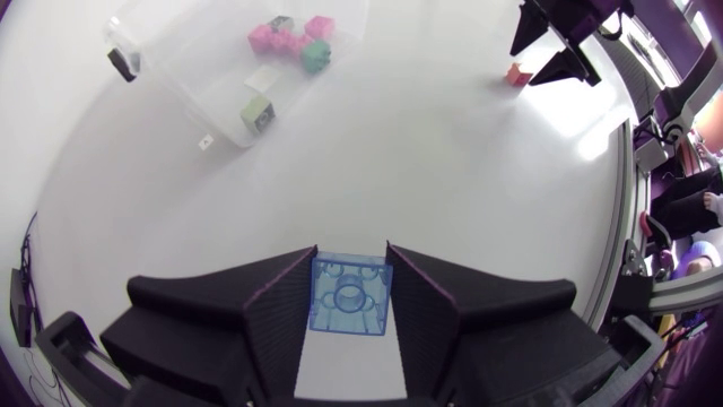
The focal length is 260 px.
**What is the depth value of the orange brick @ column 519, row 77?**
The camera is 28.2 cm from the orange brick @ column 519, row 77.

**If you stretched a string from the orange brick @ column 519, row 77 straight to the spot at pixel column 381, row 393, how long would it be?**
roughly 41.7 cm

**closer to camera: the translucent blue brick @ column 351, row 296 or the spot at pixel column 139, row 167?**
It looks like the translucent blue brick @ column 351, row 296 is nearer.

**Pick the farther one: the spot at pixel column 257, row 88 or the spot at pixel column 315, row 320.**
The spot at pixel column 257, row 88, I'd say.

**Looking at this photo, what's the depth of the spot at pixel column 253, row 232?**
Maybe 23.4 cm.

